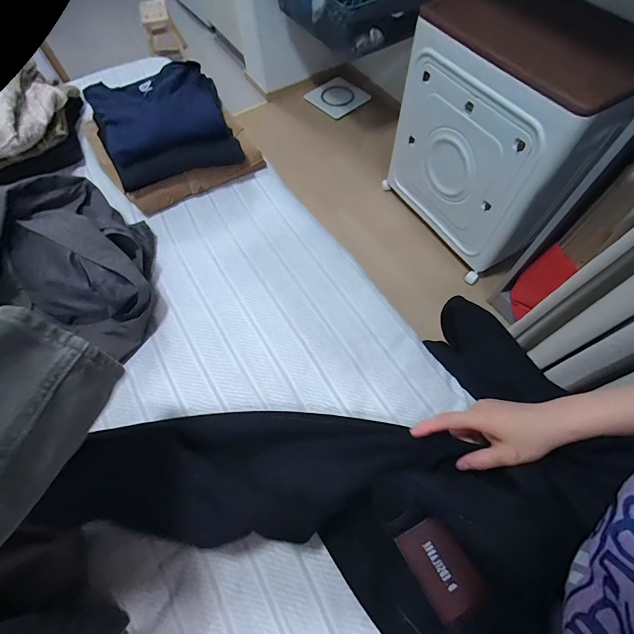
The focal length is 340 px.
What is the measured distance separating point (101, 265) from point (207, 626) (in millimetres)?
516

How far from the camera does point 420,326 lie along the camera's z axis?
4.357 feet

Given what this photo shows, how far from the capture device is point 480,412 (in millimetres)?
419

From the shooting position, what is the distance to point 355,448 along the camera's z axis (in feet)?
1.463

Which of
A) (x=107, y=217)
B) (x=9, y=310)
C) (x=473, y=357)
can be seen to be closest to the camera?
(x=9, y=310)

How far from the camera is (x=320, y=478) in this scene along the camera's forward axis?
41.5 cm

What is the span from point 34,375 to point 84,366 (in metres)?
0.038

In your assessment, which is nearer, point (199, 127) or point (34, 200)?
point (34, 200)

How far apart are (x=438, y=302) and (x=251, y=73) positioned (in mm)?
1760

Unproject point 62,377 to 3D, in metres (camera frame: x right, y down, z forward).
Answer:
(-0.207, 0.050, 0.280)

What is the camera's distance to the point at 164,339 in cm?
58.5

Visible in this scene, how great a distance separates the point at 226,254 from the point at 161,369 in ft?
0.798

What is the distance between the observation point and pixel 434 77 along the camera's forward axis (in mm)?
1025

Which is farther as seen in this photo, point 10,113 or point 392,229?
point 392,229

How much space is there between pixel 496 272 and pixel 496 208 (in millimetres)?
258

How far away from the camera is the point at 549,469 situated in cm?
39.2

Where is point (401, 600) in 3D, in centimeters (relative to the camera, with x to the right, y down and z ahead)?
(9.5, 32.0, 38.8)

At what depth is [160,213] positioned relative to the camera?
723mm

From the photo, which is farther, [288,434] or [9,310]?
[288,434]

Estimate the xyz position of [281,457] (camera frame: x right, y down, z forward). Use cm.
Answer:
(-4.4, 17.3, 42.4)

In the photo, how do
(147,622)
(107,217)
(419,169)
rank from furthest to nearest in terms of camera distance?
(419,169) > (107,217) > (147,622)

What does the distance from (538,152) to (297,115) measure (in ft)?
4.652

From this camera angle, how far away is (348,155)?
180.0 centimetres
